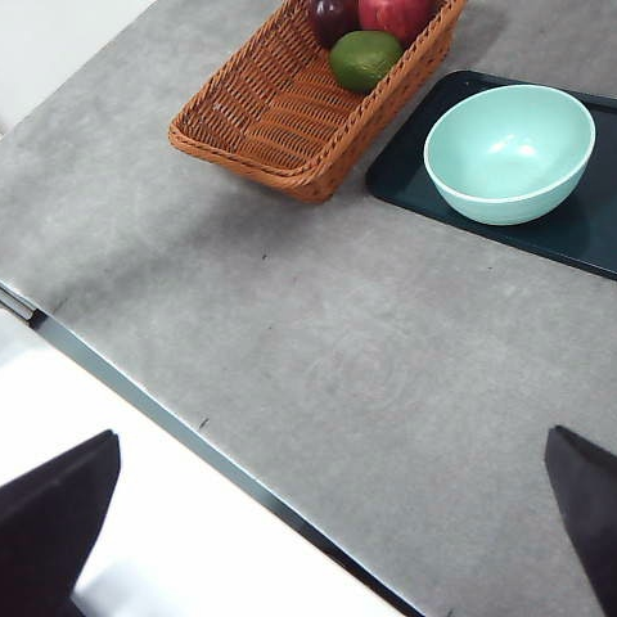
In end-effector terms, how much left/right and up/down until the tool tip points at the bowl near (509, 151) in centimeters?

Right 14.6cm, then up 1.8cm

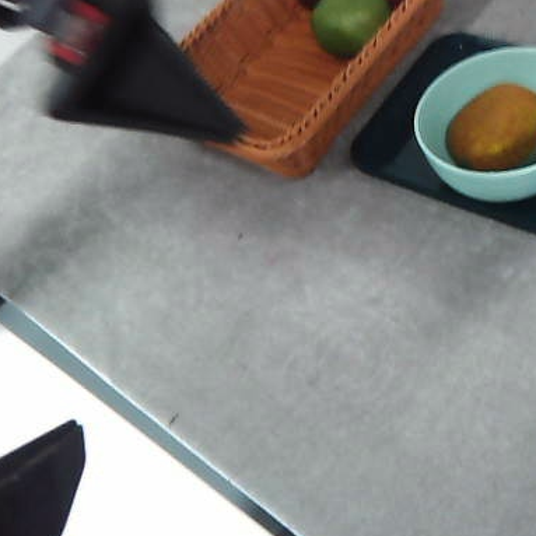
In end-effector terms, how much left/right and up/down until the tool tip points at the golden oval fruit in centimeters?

Right 12.7cm, then up 1.7cm

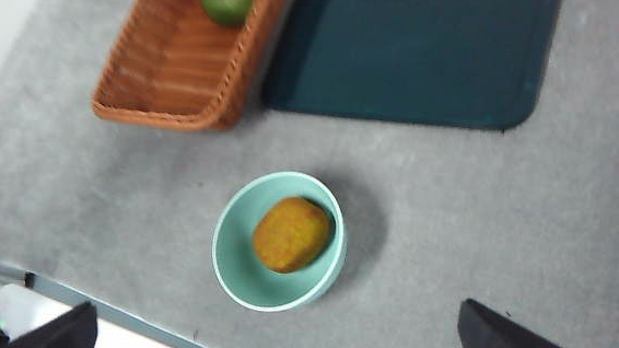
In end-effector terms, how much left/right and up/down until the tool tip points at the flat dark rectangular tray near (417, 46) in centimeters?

Right 13.3cm, then up 3.6cm

